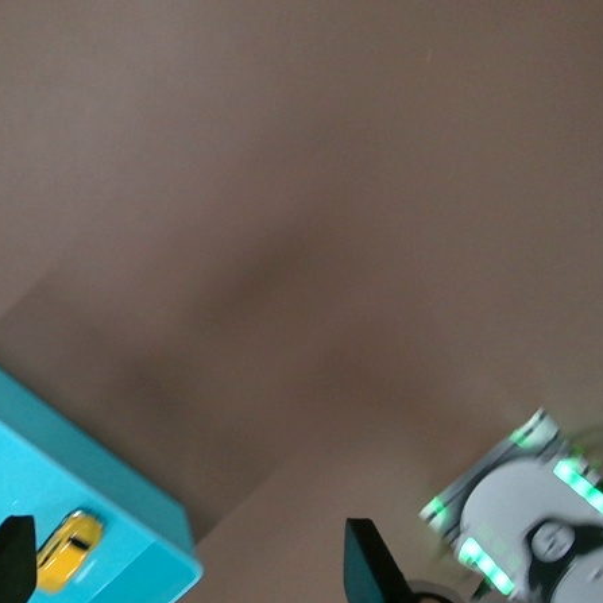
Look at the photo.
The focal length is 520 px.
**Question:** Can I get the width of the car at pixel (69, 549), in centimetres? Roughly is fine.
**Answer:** approximately 5 centimetres

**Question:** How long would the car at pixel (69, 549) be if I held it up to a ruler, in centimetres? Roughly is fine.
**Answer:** approximately 10 centimetres

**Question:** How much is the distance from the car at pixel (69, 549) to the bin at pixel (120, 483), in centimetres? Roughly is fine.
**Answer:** approximately 10 centimetres

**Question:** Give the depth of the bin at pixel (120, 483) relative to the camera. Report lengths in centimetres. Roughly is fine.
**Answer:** approximately 53 centimetres

